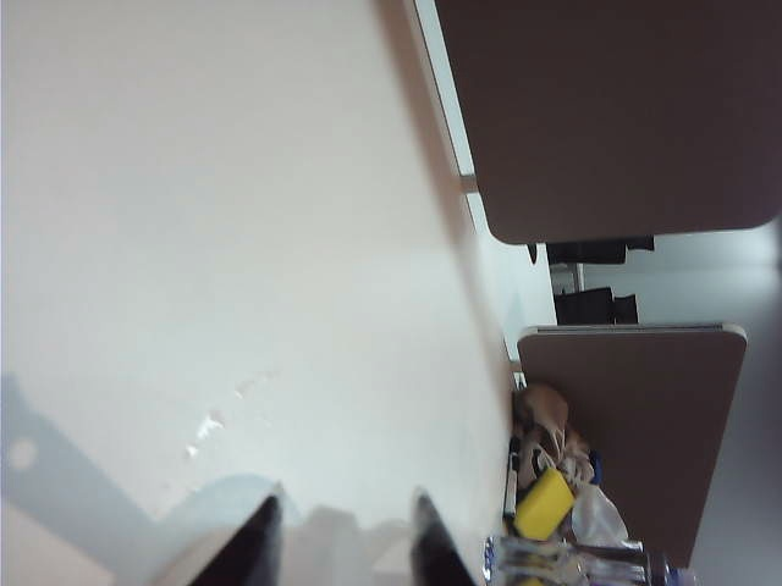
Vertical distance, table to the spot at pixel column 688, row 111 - 23.5 centimetres
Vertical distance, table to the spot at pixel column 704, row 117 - 24.9 centimetres
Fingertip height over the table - 10.4 centimetres
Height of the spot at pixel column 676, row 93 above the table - 22.3 centimetres
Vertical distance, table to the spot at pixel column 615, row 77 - 17.1 centimetres
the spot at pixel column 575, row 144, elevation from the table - 13.2 centimetres
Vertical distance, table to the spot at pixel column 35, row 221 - 0.0 centimetres
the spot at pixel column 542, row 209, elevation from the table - 8.9 centimetres
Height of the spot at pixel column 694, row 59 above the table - 23.6 centimetres
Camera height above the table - 14.7 centimetres
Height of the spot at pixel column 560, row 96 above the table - 12.1 centimetres
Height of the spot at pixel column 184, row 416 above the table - 0.0 centimetres
